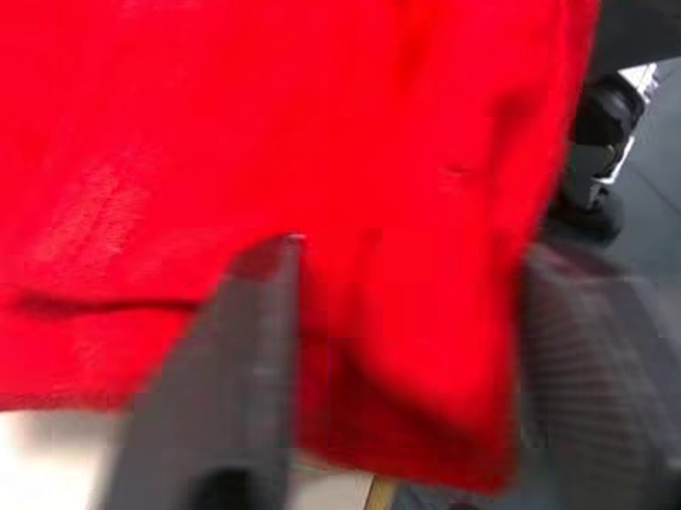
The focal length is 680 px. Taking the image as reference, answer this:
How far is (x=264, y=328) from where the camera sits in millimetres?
72

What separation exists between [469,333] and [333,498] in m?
0.04

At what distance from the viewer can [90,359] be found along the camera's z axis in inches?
3.88

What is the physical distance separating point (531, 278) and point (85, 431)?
0.07m

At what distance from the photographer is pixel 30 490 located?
11.3cm

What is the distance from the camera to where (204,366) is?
6.9 centimetres

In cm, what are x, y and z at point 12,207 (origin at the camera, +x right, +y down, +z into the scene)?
(-5.6, -0.8, 11.4)

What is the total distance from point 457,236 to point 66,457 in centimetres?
7.3

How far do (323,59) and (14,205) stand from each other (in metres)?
0.06

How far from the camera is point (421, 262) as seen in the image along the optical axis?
0.298 feet

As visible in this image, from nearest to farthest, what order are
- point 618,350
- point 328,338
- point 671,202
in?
point 618,350, point 328,338, point 671,202

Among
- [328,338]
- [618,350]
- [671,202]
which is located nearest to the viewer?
[618,350]

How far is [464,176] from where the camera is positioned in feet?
0.30

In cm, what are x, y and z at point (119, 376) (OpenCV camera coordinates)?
(-3.1, 1.7, 9.6)

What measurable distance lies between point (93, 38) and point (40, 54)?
0.01 m

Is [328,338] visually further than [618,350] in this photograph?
Yes

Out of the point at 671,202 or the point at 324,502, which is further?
the point at 671,202

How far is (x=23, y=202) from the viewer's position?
0.363ft

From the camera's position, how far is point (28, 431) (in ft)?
0.37

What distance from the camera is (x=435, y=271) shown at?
0.09m

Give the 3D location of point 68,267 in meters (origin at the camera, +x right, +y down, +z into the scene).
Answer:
(-0.041, 0.002, 0.101)

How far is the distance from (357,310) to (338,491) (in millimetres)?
28
